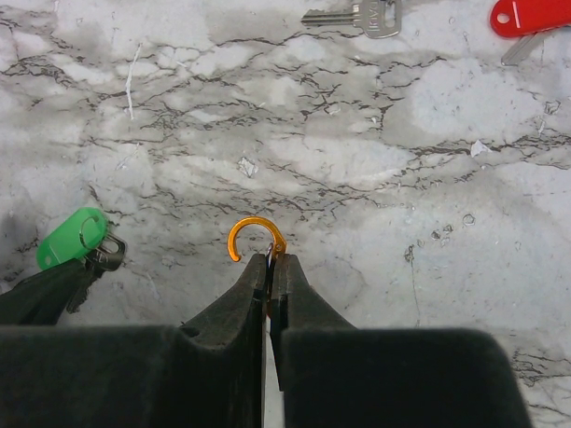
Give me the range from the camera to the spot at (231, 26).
203 mm
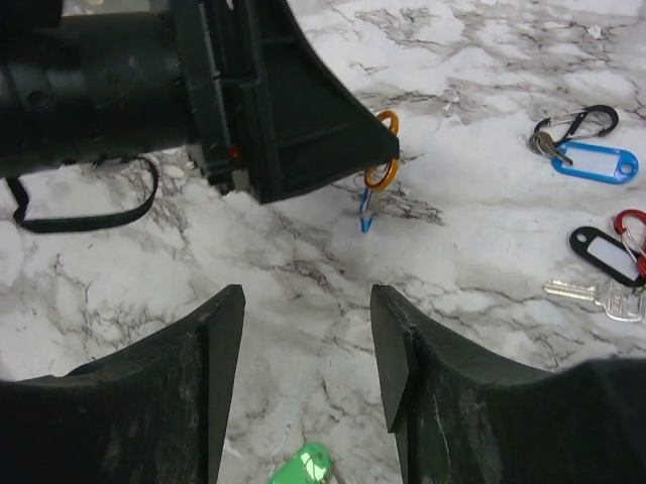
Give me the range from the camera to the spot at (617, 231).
236 mm
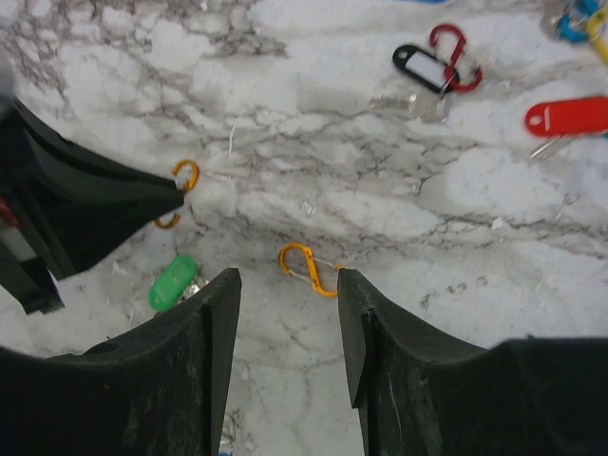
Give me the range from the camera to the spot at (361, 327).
91 mm
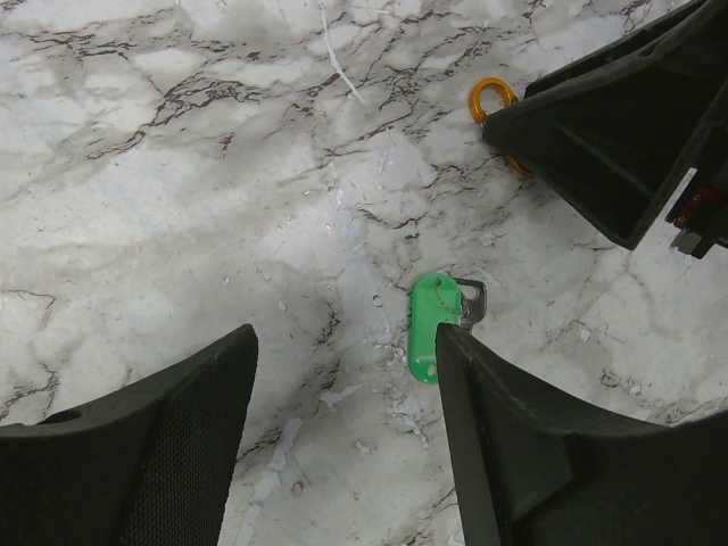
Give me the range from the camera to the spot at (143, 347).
163 mm
